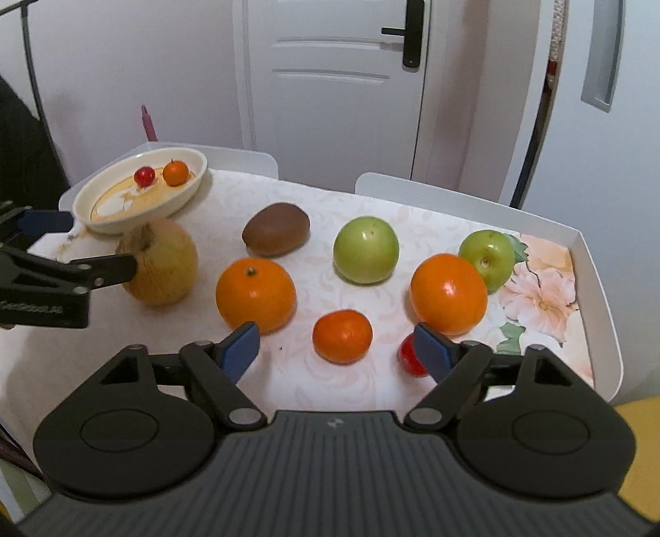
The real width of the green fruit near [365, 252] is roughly 5.2cm.
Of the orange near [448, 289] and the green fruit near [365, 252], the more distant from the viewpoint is the green fruit.
